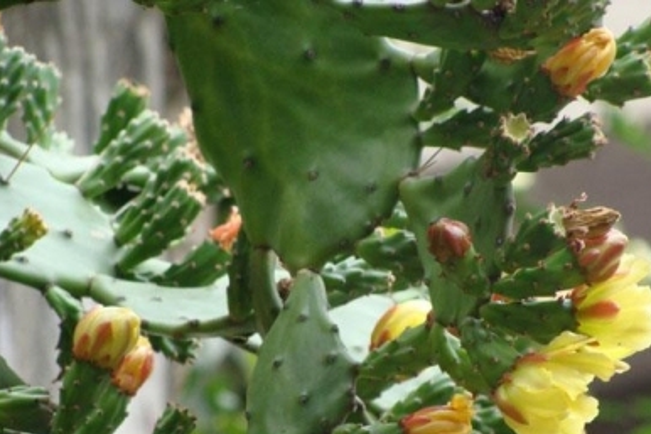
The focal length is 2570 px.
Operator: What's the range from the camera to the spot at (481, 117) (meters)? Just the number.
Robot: 1.28
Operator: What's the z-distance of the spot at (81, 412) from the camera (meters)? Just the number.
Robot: 1.28
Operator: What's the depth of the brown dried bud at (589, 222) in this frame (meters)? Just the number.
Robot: 1.18
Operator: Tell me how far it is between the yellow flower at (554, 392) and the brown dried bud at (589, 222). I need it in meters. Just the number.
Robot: 0.08
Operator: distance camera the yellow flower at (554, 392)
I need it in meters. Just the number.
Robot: 1.19
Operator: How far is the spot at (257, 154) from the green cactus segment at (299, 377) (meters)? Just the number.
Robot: 0.13
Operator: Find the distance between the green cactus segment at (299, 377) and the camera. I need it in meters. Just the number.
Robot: 1.23
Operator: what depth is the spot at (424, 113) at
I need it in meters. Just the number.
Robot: 1.30
